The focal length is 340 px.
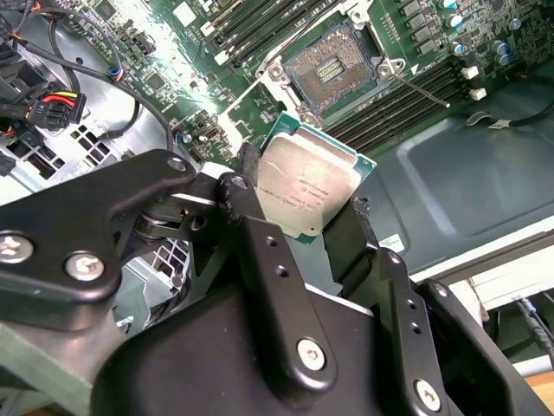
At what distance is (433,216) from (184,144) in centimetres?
21.4

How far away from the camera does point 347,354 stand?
0.251ft

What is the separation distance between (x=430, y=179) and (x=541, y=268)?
296mm

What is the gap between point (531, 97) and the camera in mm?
249

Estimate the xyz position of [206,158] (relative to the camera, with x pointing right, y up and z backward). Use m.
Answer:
(-0.065, 0.045, -0.319)

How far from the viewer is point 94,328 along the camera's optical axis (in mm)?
62

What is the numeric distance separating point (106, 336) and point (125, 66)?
0.873 feet

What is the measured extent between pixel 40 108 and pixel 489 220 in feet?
0.92

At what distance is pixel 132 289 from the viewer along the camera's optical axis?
303 millimetres

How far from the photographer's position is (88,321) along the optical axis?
61 millimetres

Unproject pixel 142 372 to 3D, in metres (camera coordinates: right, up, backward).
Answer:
(-0.021, -0.026, -0.053)

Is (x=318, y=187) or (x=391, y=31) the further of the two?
(x=391, y=31)

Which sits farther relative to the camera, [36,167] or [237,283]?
[36,167]

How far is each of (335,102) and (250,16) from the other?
9.3cm

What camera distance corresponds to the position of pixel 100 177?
0.09m

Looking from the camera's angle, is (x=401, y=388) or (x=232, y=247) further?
(x=232, y=247)

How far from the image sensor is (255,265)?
7.8 centimetres

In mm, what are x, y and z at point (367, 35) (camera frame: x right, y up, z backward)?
(69, 128, -255)

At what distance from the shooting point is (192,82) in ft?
0.91

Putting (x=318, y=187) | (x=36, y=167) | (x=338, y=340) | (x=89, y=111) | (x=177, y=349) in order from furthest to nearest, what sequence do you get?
(x=89, y=111)
(x=36, y=167)
(x=318, y=187)
(x=338, y=340)
(x=177, y=349)

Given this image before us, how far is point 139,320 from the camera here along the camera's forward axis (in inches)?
11.46

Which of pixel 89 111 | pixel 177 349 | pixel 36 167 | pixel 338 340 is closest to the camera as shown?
pixel 177 349

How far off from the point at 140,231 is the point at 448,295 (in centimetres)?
10.0
